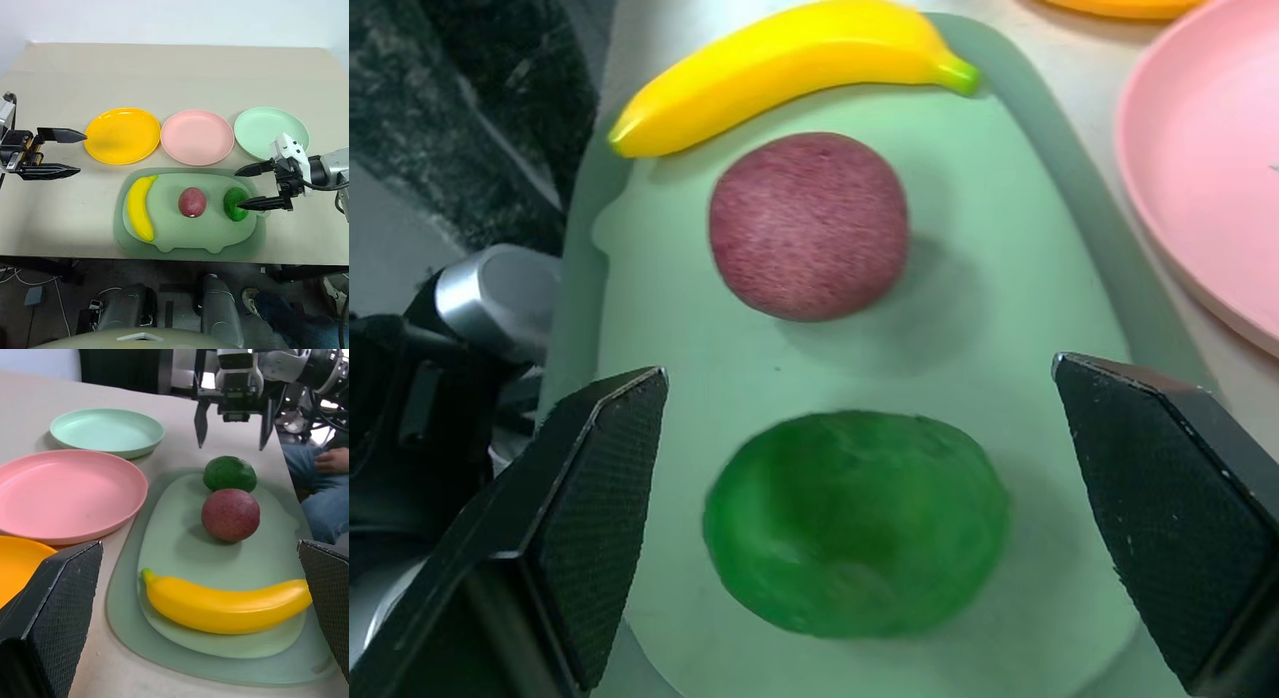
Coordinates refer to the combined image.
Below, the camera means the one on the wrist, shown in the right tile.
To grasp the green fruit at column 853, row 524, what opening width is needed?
6.6 cm
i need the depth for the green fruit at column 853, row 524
11.7 cm
